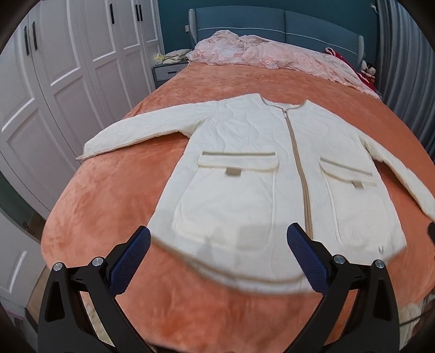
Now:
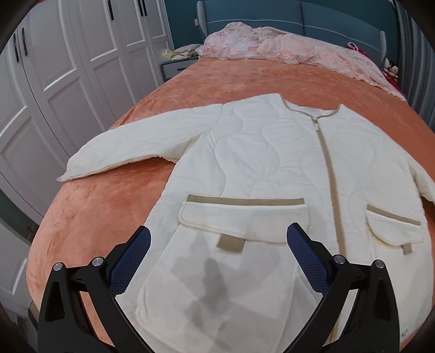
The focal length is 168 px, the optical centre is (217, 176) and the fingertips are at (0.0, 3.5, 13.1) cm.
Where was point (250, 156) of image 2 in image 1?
[239, 131]
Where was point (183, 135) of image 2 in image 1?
[193, 119]
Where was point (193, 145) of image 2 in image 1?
[201, 125]
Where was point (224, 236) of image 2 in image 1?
[228, 168]
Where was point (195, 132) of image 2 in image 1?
[202, 117]
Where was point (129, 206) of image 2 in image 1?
[157, 164]
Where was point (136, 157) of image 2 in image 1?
[162, 132]
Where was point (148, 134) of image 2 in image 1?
[166, 119]
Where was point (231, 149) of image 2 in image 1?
[227, 127]
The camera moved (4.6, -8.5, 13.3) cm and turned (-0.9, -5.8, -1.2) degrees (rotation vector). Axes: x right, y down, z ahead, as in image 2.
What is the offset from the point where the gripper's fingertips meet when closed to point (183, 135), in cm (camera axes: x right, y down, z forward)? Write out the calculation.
Same point in image 1: (193, 119)
Lens distortion: small
With the camera's turn undone = (193, 119) rotated by (0.9, 5.8, 1.2) degrees = (211, 116)
Disparity in x = 211 - 183 = 28 px
Pixels from centre = 211 - 217 = -6 px
Depth = (focal length · move right - pixels from centre · move ahead) / disparity = (168 · 4.6 - (-6) · 13.3) / 28 = (772.8 - (-79.8)) / 28 = 852.6 / 28 = 30.4 cm
Right of the camera ≈ -6.4 cm
Down from the camera ≈ -7.7 cm
From the fingertips = (right, down, depth) - fingertips = (-6.4, -7.7, 30.4) - (0.0, 3.5, 13.1) = (-6.4, -11.2, 17.3) cm
If I closed now, would that point be between the fingertips? no
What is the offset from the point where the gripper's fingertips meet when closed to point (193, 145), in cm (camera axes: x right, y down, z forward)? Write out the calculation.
Same point in image 1: (201, 125)
Lens distortion: small
With the camera's turn undone = (201, 125) rotated by (0.9, 5.8, 1.2) degrees = (219, 122)
Disparity in x = 219 - 193 = 26 px
Pixels from centre = 219 - 217 = 2 px
Depth = (focal length · move right - pixels from centre · move ahead) / disparity = (168 · 4.6 - 2 · 13.3) / 26 = (772.8 - 26.6) / 26 = 746.2 / 26 = 28.7 cm
Right of the camera = (x - centre x) · depth / focal length = (193 - 217) · 28.7 / 168 = -4.1 cm
Down from the camera = (y - centre y) · depth / focal length = (145 - 176) · 28.7 / 168 = -5.3 cm
From the fingertips = (right, down, depth) - fingertips = (-4.1, -5.3, 28.7) - (0.0, 3.5, 13.1) = (-4.1, -8.8, 15.6) cm
If I closed now, would that point be between the fingertips? no
